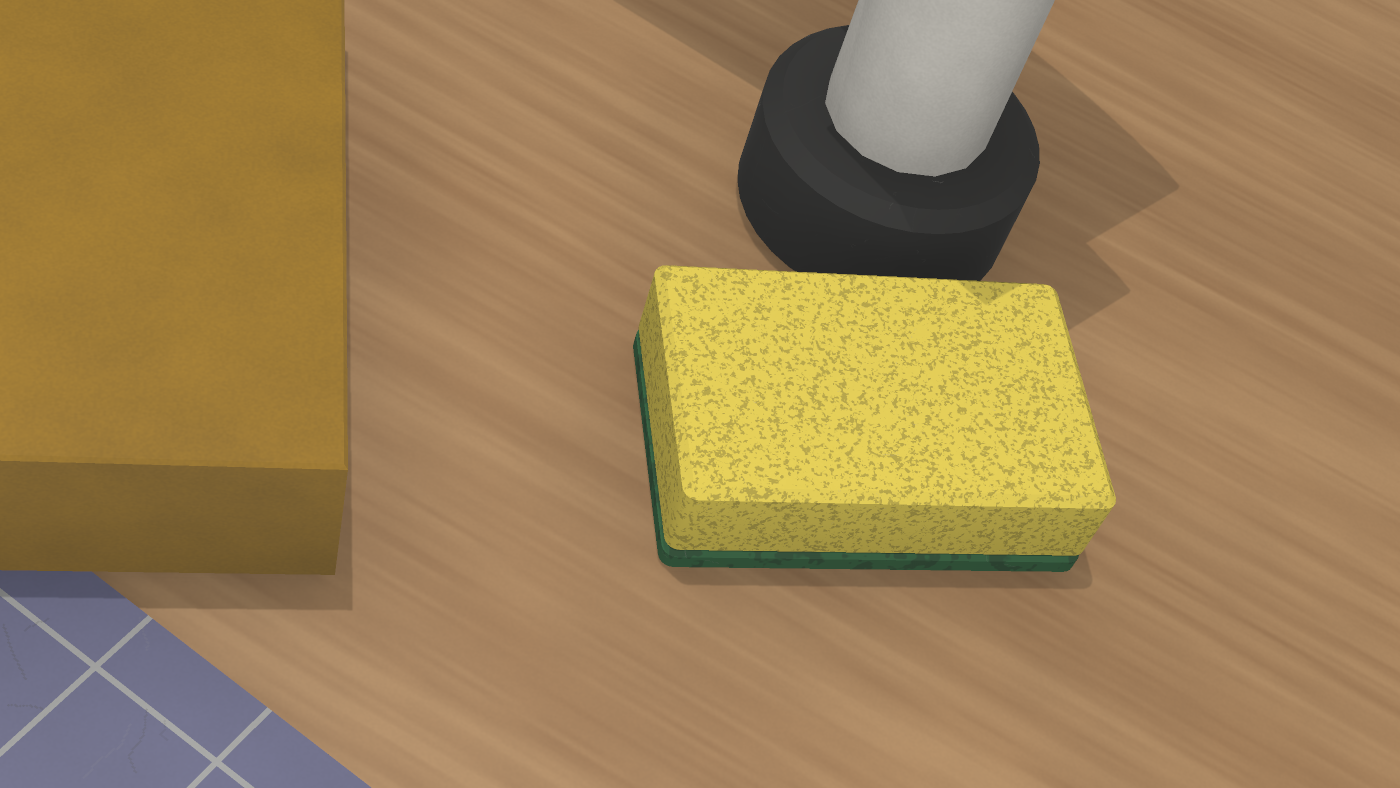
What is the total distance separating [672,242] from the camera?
1.570 ft

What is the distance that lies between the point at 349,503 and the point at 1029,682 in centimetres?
15.1

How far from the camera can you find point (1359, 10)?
596mm

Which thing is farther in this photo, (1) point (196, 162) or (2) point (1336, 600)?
(2) point (1336, 600)

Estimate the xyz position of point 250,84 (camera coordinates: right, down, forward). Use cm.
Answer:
(-9.7, -6.7, 42.2)

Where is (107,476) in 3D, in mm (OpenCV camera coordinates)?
(-110, 15, 362)

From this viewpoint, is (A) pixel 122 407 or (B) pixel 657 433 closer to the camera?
(A) pixel 122 407

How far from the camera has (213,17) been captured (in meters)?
0.431

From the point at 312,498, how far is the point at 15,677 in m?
0.065

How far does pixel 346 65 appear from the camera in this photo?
49.1cm

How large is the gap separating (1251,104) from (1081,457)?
0.179 m

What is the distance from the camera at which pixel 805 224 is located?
1.523 ft

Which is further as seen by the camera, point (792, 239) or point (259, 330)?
point (792, 239)

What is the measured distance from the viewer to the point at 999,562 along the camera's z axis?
436 millimetres

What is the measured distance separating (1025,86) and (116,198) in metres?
0.259

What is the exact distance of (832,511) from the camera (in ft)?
1.345

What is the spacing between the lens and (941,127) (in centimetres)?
44.8
